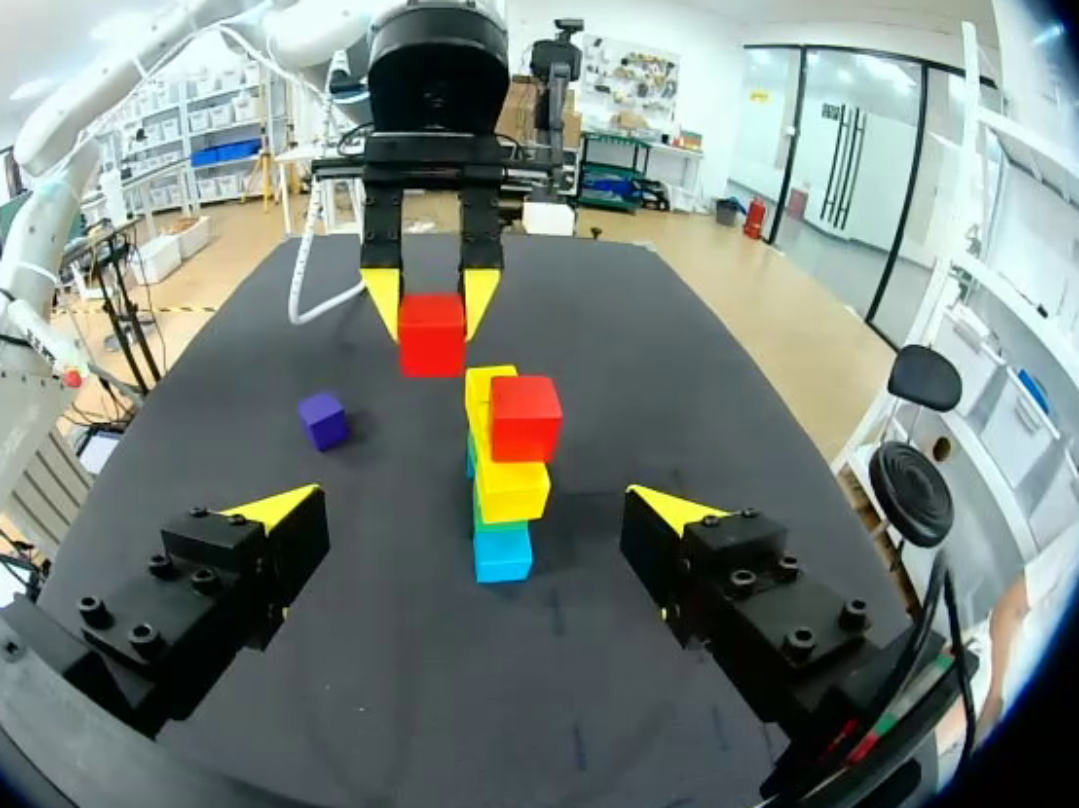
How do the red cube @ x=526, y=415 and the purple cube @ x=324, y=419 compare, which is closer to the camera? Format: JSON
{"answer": "red cube"}
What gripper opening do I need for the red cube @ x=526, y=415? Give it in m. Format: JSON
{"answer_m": 0.031}
